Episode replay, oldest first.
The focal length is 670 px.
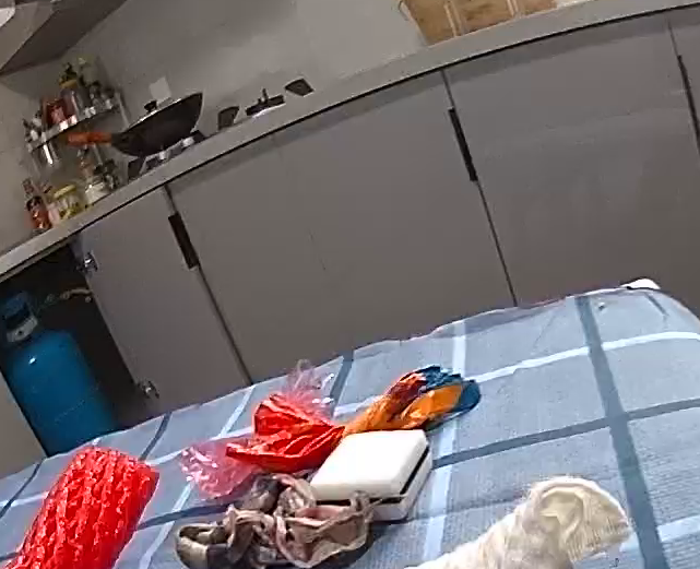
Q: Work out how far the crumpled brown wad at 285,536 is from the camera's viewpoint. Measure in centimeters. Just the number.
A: 34.4
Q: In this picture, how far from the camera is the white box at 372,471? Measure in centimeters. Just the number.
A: 36.0
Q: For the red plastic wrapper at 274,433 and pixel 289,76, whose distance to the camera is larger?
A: pixel 289,76
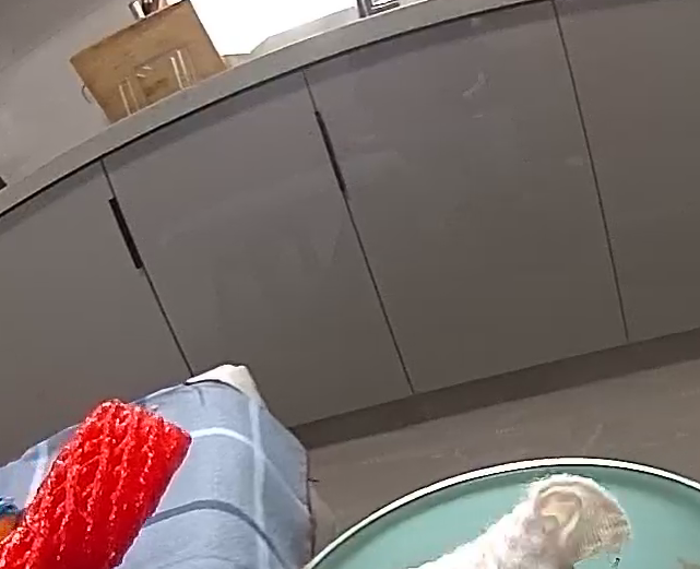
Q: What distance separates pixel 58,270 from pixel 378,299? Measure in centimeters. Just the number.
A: 68.2
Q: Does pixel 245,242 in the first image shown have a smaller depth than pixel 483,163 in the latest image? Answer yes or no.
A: no
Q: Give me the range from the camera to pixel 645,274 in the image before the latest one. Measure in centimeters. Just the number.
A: 119.2
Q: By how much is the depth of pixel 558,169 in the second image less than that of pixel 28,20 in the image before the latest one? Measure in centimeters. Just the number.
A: 98.8
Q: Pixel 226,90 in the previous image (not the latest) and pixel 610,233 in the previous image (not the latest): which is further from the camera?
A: pixel 226,90 in the previous image (not the latest)
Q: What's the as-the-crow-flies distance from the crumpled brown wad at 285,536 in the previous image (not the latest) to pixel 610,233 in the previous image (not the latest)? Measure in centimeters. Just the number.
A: 102.3
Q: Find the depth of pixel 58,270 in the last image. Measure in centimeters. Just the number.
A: 134.0
